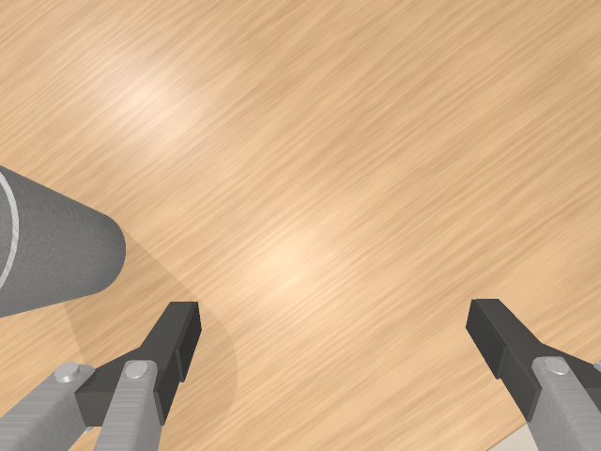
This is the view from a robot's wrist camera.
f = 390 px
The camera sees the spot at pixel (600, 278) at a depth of 23 centimetres.
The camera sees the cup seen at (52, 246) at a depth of 20 centimetres.
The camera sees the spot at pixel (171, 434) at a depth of 26 centimetres.
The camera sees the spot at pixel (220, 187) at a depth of 28 centimetres.
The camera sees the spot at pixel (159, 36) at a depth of 30 centimetres.
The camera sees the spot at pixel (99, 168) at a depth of 29 centimetres.
